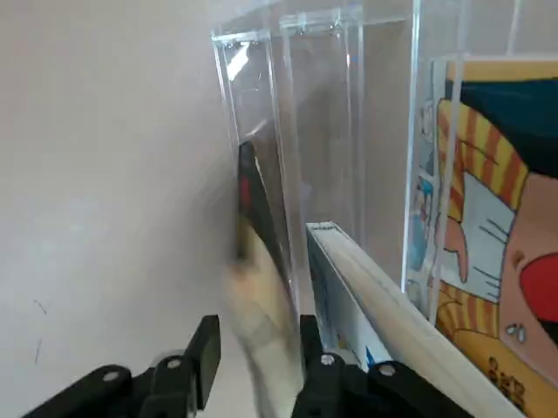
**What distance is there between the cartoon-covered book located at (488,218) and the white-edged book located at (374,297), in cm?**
7.2

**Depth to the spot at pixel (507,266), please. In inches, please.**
4.3

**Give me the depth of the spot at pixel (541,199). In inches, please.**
3.7

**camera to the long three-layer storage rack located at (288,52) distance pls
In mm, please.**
282

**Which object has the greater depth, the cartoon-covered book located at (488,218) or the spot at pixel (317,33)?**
spot at pixel (317,33)

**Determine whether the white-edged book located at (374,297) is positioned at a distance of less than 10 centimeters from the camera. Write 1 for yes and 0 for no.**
0

